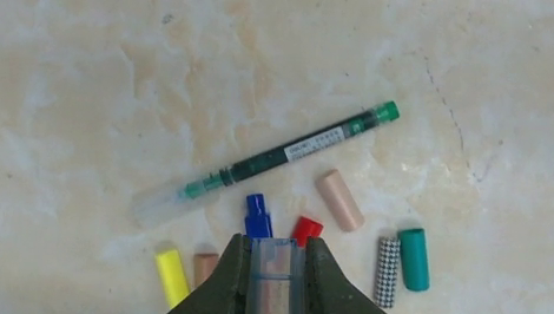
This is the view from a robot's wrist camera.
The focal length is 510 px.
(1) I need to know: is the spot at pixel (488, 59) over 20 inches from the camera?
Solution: No.
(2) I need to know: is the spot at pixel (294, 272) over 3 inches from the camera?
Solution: Yes.
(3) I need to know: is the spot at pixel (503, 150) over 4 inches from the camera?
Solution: Yes.
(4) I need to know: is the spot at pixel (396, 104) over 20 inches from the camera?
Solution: No.
